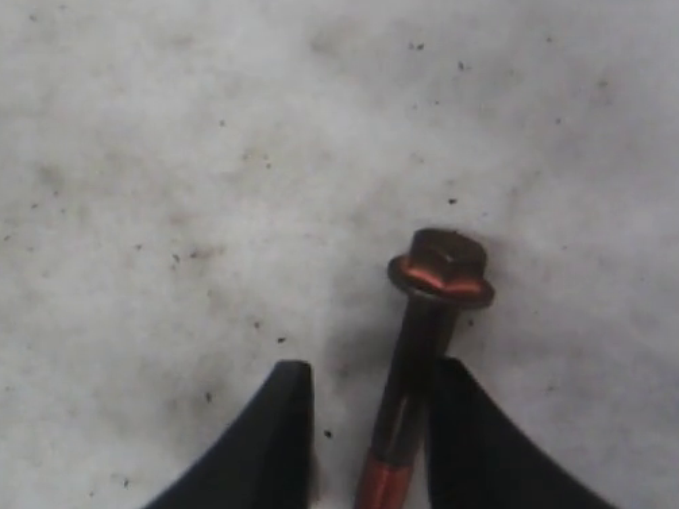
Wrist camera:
How far from the camera would you say the spot at pixel 663,497 is? Report lengths in mm. Digits only. 146
From the camera, how far is the spot at pixel 413,180? Report lengths in mm. Digits only. 128
If I'm looking through this camera, how far away is the spot at pixel 166,278? Report lengths in mm. Digits only. 134
